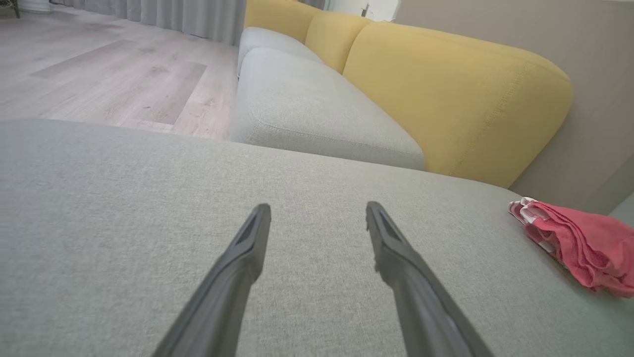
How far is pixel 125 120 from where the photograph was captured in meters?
1.02

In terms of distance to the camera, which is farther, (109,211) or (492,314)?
(492,314)

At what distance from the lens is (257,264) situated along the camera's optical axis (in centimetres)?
8.2

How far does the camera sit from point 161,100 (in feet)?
4.17

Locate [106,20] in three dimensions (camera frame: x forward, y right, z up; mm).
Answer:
(2463, -2283, 1835)

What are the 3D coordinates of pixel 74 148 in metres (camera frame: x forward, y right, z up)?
(0.266, -0.280, 0.048)

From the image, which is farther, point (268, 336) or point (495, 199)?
point (495, 199)

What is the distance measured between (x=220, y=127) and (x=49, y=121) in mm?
942

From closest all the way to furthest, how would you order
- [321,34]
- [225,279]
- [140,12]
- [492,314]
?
[225,279], [492,314], [321,34], [140,12]

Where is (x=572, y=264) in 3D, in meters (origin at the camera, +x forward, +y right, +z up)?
(0.310, 0.347, -0.102)

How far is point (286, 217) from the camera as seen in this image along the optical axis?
0.26 meters

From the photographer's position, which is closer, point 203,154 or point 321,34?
point 203,154

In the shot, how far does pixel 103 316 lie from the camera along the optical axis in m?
0.14

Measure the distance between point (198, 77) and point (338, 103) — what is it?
144.9 cm

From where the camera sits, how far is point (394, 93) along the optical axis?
3.315ft

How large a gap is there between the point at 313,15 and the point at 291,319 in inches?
115.02

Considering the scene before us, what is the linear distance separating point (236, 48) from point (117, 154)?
3.34 m

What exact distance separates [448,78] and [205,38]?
10.896 feet

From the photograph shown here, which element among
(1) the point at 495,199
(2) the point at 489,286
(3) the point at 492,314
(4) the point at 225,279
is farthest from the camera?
(1) the point at 495,199

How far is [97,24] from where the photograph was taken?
7.177ft

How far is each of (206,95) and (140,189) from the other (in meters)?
1.47

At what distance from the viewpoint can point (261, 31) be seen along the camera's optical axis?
2.14m

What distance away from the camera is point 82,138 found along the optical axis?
0.29m
